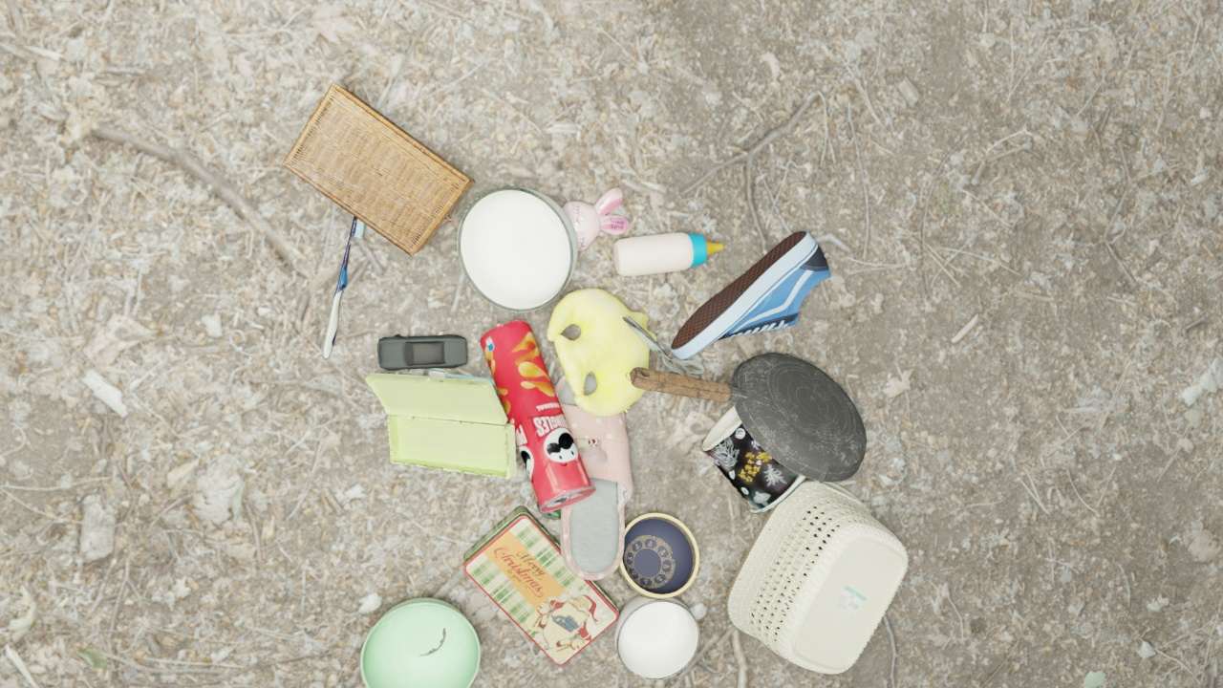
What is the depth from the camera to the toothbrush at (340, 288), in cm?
109.4
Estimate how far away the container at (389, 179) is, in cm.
103.6
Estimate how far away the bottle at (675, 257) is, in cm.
114.1
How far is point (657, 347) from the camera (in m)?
1.13
